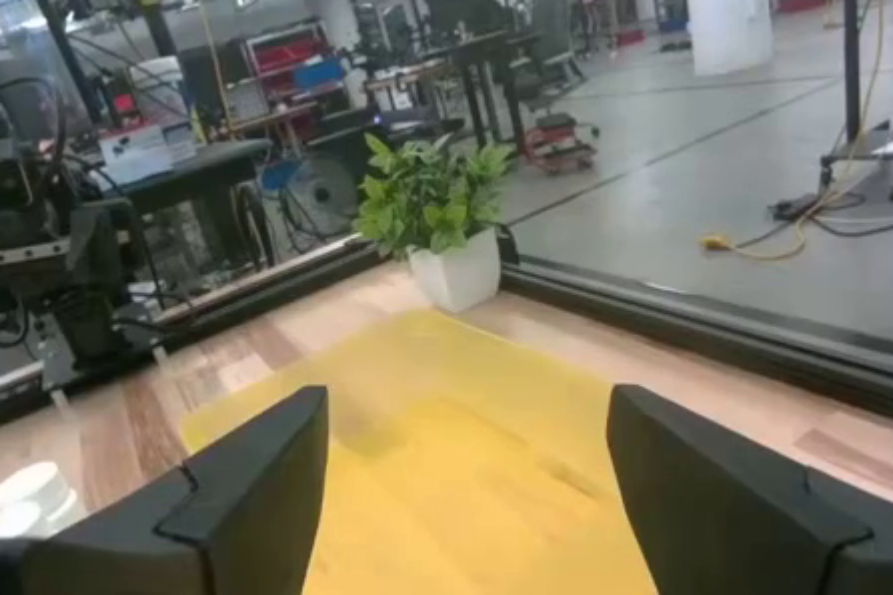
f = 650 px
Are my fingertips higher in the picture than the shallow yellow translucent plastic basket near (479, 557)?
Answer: yes
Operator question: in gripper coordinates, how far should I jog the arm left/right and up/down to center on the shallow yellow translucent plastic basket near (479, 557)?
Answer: right by 2.4 centimetres, then down by 18.4 centimetres
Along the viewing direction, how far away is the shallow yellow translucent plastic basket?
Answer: about 33.0 centimetres
